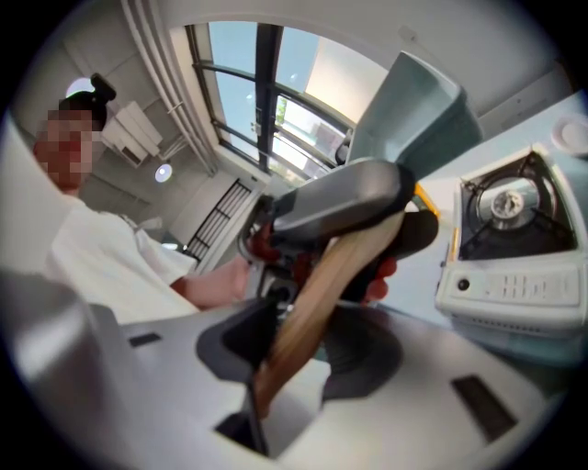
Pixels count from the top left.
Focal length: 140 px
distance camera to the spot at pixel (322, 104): 144 centimeters
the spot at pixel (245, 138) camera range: 300 centimeters
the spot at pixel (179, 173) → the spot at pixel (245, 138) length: 368 centimeters
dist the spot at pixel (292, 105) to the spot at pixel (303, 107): 21 centimeters
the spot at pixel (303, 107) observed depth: 160 centimeters
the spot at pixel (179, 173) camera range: 438 centimeters
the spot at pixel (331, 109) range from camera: 145 centimeters
